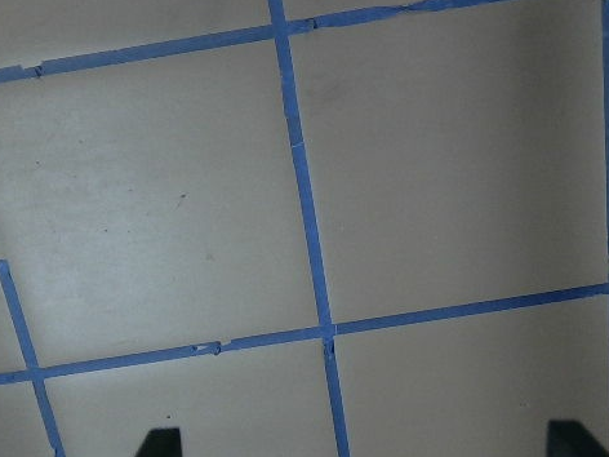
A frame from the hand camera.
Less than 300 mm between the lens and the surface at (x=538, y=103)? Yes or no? No.
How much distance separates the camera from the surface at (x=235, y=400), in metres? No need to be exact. 0.51 m.
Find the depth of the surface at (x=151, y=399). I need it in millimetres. 514 mm.
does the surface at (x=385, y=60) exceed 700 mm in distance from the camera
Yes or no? No.
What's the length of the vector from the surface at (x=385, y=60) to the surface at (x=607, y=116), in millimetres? 175 mm.
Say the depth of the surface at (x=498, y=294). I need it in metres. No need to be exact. 0.49 m.
